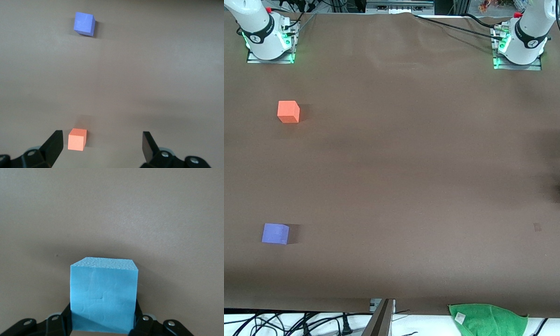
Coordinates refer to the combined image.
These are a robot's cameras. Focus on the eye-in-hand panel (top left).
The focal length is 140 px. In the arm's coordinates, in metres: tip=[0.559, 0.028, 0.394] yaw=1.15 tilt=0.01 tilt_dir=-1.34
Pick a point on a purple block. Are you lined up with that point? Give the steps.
Purple block: pixel (84, 23)
Where the gripper would land: (110, 87)
Error right in the image ~ -0.085 m
Error up in the image ~ 0.229 m
Image right, in the arm's axes = (cos(yaw), sin(yaw)) = (cos(1.15), sin(1.15)) = (0.408, 0.913)
Image up, in the arm's axes = (-sin(yaw), cos(yaw)) = (-0.913, 0.408)
Move = error right * image right + error up * image up = -0.085 * (0.408, 0.913) + 0.229 * (-0.913, 0.408) = (-0.244, 0.016) m
Target = tip + move = (0.559, 0.028) + (-0.244, 0.016) = (0.315, 0.044) m
Distance to move = sqrt((-0.244)**2 + 0.016**2) = 0.245 m
Lined up (within 0.02 m)? 0.245 >= 0.02, so no
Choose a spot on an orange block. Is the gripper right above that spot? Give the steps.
Orange block: pixel (77, 139)
Where the gripper would land: (110, 87)
Error right in the image ~ -0.132 m
Error up in the image ~ -0.200 m
Image right, in the arm's axes = (cos(yaw), sin(yaw)) = (cos(1.15), sin(1.15)) = (0.408, 0.913)
Image up, in the arm's axes = (-sin(yaw), cos(yaw)) = (-0.913, 0.408)
Move = error right * image right + error up * image up = -0.132 * (0.408, 0.913) + (-0.200) * (-0.913, 0.408) = (0.129, -0.202) m
Target = tip + move = (0.559, 0.028) + (0.129, -0.202) = (0.688, -0.174) m
Distance to move = sqrt(0.129**2 + (-0.202)**2) = 0.240 m
Lined up (within 0.02 m)? 0.240 >= 0.02, so no
